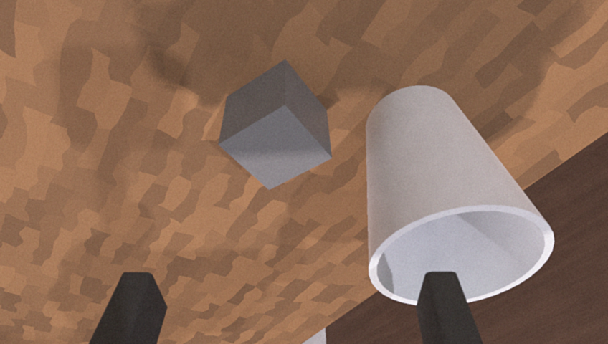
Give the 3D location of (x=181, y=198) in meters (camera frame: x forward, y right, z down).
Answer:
(0.253, -0.075, 0.016)

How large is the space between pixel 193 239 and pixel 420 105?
0.178 meters

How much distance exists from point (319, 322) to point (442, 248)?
215mm

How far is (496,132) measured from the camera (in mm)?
223

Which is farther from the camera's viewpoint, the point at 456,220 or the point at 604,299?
the point at 604,299

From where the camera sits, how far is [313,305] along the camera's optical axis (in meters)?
0.354

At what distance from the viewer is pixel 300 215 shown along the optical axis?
268mm

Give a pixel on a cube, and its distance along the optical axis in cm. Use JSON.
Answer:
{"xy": [275, 127], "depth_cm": 17.1}

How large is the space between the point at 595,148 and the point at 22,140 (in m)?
0.671

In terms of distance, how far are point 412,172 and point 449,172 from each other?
0.014 meters

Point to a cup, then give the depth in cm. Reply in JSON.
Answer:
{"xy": [437, 182], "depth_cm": 14.5}

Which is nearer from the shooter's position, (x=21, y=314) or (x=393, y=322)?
(x=21, y=314)

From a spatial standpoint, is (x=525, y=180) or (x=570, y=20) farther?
(x=525, y=180)

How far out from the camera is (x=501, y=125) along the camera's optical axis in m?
0.219

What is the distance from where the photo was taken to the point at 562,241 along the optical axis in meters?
0.578

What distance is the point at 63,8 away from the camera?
0.169 meters

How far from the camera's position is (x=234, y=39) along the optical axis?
18.1 cm

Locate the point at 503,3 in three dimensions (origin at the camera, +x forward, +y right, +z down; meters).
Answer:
(0.173, 0.084, -0.071)

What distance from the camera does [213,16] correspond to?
0.569ft
